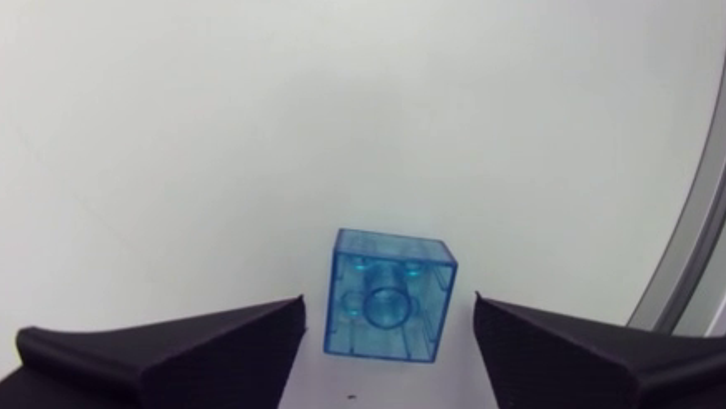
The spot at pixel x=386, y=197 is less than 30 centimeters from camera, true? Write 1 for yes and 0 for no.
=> 1
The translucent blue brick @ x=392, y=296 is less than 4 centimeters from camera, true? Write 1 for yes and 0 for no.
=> 0
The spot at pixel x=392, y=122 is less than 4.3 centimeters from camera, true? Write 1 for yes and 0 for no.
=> 0
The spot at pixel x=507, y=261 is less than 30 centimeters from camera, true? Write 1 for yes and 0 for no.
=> 1
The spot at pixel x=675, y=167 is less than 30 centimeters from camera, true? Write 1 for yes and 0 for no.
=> 1
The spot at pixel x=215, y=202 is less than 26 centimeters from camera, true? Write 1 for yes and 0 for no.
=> 1
